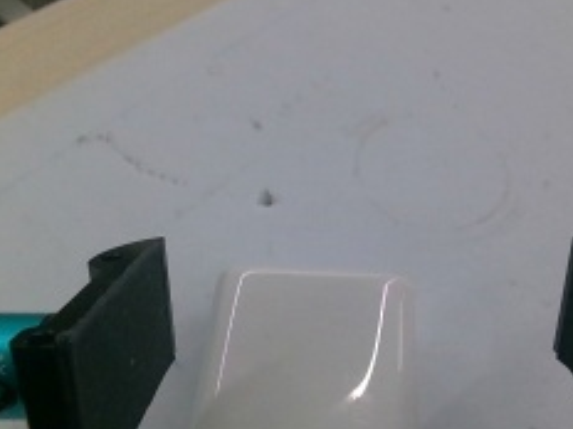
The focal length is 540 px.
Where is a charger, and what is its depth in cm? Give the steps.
Pixel: (305, 412)
Endpoints: (196, 414), (413, 414)
Size in the image = 413 - 196 = 217 px
Real size ≈ 4.4 cm
Distance from the camera = focal length * real size / size in the image = 540 * 4.4 / 217 = 10.9 cm
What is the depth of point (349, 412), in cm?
10.8
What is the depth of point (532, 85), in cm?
19.7
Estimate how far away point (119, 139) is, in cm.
18.3
